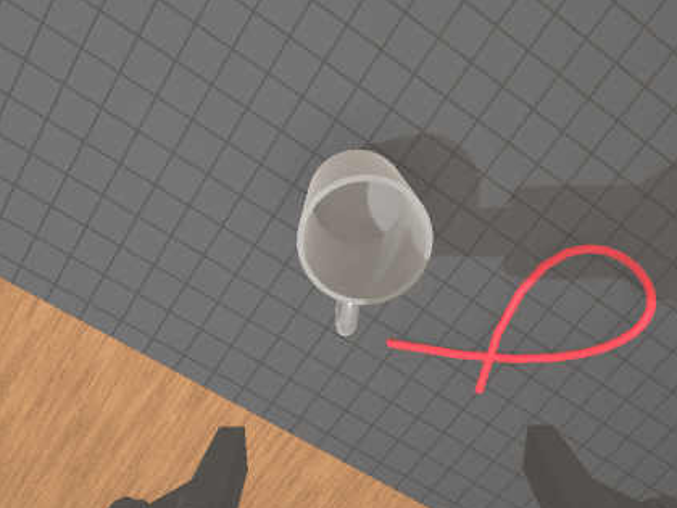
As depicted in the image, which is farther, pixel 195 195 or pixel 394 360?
pixel 394 360

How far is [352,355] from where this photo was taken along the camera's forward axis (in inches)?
14.93

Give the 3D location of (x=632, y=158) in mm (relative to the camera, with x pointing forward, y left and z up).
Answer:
(333, -199, 64)

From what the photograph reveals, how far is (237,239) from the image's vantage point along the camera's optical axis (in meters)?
0.349

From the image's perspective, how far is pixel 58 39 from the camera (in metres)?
0.308

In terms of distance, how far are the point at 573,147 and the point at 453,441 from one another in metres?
0.244

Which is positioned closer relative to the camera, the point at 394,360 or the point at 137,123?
the point at 137,123

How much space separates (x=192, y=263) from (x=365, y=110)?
0.160 m

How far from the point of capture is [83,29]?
306mm

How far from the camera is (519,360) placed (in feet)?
1.229

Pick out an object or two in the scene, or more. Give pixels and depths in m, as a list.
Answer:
- mug (361, 233): 0.344 m

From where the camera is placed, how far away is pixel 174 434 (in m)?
1.509

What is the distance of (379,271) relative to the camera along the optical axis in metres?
0.288

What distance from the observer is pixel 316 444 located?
40.5 cm

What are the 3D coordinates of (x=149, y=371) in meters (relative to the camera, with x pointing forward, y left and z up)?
(1.440, 0.542, -0.337)

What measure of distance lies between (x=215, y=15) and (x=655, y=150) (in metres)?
0.301

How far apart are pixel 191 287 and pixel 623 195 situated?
0.311 m
